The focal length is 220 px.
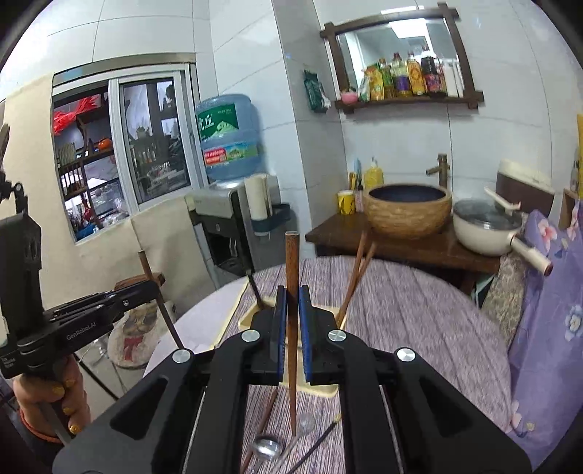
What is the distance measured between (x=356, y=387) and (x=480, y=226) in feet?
2.31

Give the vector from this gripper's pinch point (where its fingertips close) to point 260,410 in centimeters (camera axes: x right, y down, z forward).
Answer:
(-5.4, 25.4, 15.7)

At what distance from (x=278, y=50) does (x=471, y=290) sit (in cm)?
120.7

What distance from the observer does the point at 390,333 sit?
39.7 centimetres

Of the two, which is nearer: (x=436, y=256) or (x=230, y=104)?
(x=436, y=256)

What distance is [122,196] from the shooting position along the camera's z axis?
33.31 inches

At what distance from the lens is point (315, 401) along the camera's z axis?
0.29 metres

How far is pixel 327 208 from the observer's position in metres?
1.08

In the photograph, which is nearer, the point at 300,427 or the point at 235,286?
the point at 300,427

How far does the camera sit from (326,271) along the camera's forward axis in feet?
2.17

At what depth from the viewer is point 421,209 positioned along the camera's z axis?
0.65 meters

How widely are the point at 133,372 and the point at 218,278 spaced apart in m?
0.73

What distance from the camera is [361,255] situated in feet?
0.86

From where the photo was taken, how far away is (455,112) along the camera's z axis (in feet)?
2.31

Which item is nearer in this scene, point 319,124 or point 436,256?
point 436,256

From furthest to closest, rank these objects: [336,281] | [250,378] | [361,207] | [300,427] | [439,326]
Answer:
1. [361,207]
2. [336,281]
3. [439,326]
4. [300,427]
5. [250,378]

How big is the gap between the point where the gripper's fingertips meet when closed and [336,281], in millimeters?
498

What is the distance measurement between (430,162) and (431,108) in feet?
0.89

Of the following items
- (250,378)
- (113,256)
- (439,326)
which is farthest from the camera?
(113,256)

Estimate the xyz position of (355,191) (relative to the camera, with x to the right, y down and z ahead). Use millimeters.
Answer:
(322, -224, 1093)

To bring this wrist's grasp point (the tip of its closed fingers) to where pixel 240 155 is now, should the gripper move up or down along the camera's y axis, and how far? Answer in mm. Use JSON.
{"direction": "up", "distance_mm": 368}

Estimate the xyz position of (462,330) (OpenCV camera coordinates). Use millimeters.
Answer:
(356, 199, 336)

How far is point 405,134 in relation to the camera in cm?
91.3

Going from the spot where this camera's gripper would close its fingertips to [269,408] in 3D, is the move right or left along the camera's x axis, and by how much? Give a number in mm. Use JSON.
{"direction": "left", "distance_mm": 39}

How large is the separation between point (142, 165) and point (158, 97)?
0.38m

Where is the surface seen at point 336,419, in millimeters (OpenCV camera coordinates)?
(68, 283, 253)

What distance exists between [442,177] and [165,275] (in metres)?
1.37
